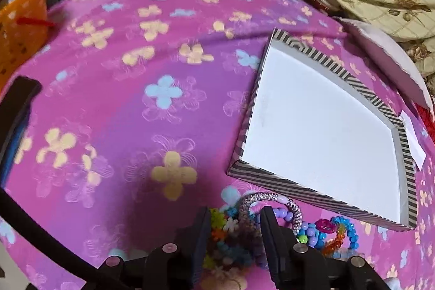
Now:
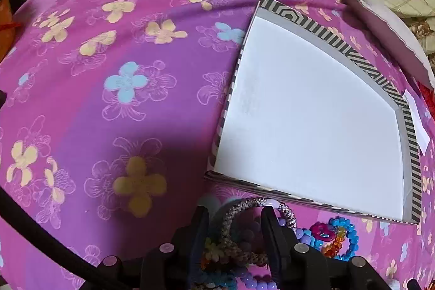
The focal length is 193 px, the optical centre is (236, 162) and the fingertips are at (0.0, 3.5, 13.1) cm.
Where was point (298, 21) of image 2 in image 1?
[304, 51]
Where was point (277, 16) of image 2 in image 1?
[287, 47]
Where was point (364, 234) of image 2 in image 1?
[364, 235]
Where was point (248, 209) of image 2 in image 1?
[262, 200]
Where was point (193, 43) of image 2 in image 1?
[218, 66]
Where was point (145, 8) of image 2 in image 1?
[176, 30]
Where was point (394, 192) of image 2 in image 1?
[391, 199]
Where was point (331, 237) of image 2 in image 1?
[334, 231]
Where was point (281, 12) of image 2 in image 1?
[290, 43]
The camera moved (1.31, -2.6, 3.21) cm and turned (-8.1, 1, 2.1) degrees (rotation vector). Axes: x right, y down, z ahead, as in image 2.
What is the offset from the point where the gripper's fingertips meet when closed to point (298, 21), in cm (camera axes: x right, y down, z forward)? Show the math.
In image 1: (304, 51)
Lens distortion: too large to triangulate
Depth ≈ 20.0 cm
Right of the camera ≈ 8.4 cm
Down from the camera ≈ -19.0 cm
From the fingertips = (right, down, depth) − fingertips = (8.4, -19.0, 20.0) − (0.0, 3.5, 13.1) = (8.4, -22.5, 6.9) cm
Would closing now pinch that exact spot? no
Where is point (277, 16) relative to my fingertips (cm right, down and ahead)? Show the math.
In image 1: (287, 47)
Lens distortion: too large to triangulate
Depth ≈ 20.1 cm
Right of the camera ≈ 5.5 cm
Down from the camera ≈ -19.5 cm
From the fingertips = (right, down, depth) − fingertips = (5.5, -19.5, 20.1) − (0.0, 3.5, 13.1) = (5.5, -23.0, 7.0) cm
Would closing now pinch that exact spot? no
